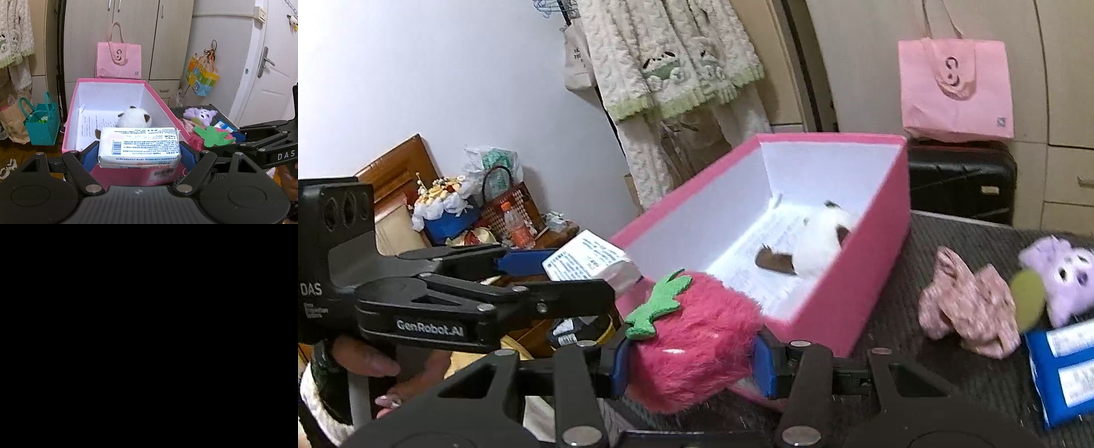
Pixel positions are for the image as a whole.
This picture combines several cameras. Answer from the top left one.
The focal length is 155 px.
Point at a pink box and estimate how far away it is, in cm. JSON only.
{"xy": [114, 82], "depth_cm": 44.5}
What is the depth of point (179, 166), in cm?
25.7
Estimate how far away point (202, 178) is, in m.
0.067
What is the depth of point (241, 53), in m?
0.765
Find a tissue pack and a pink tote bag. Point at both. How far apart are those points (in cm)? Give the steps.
Tissue pack: at (138, 145), depth ≈ 14.2 cm
Pink tote bag: at (119, 60), depth ≈ 102.2 cm
Offset in the image plane ≈ 37.8 cm
Depth offset = 102.2 - 14.2 = 88.0 cm
Total distance = sqrt(offset in the image plane^2 + depth offset^2) = sqrt(37.8^2 + 88.0^2) = 95.8 cm
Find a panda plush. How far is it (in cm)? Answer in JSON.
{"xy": [133, 119], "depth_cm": 36.2}
